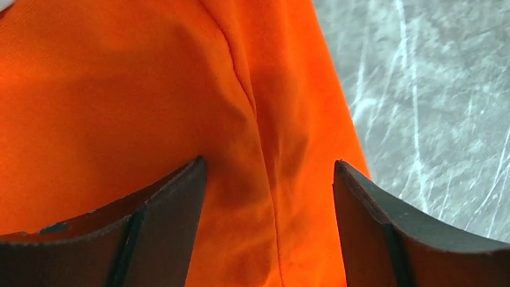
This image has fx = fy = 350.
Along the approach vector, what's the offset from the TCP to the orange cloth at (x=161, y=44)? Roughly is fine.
1 inch

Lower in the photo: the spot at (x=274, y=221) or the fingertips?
the spot at (x=274, y=221)

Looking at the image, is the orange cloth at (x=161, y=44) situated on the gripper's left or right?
left

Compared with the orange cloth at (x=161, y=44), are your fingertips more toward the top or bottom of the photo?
bottom

